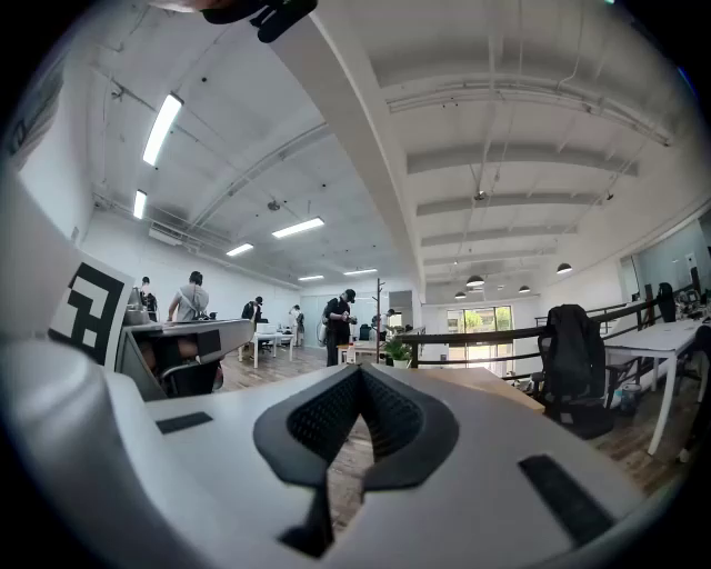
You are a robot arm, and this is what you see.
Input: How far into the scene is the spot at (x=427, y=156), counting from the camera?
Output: About 2.337 meters
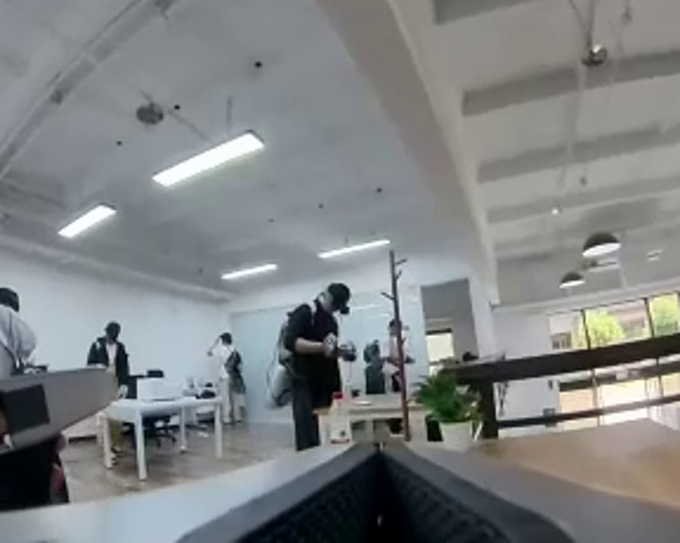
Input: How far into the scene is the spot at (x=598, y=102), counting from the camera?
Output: About 3.492 meters
